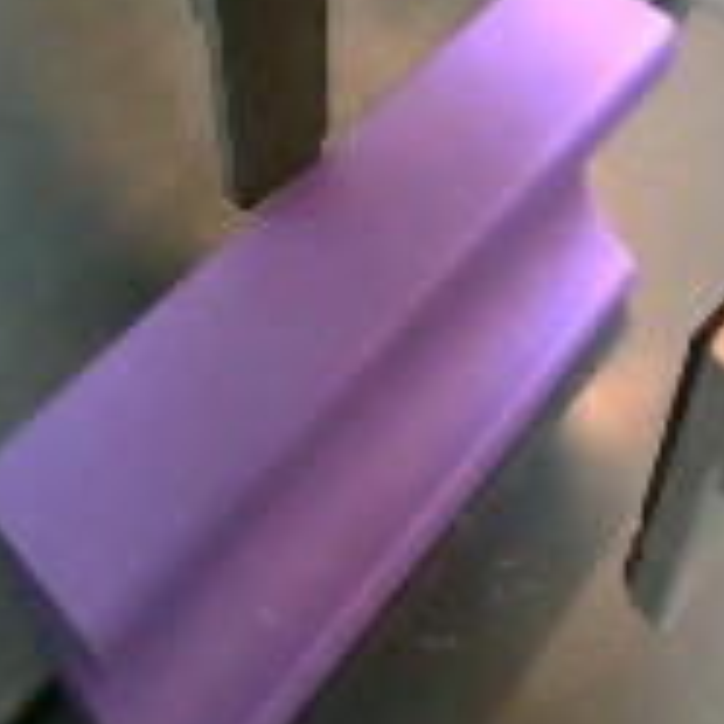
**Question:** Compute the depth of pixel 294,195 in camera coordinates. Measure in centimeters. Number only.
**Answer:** 17.1

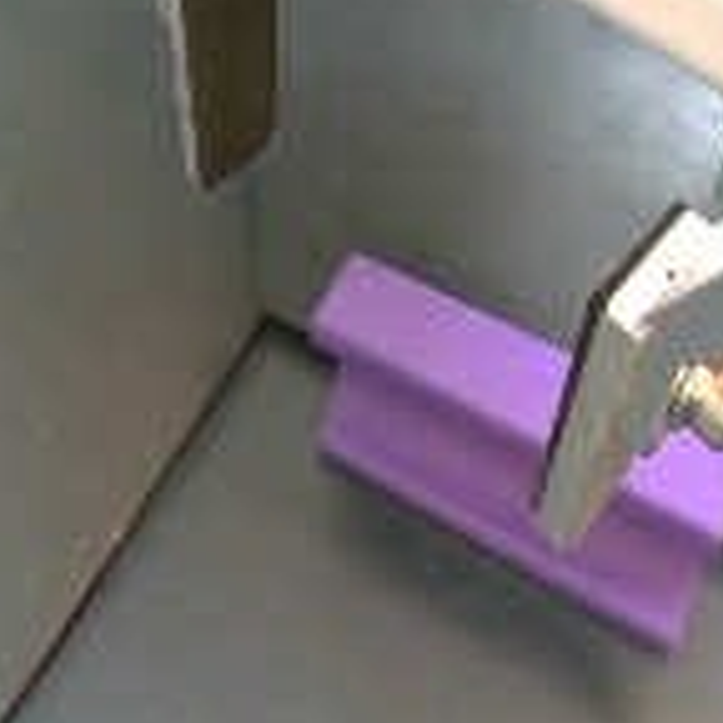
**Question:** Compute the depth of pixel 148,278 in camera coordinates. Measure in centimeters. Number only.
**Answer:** 32.9

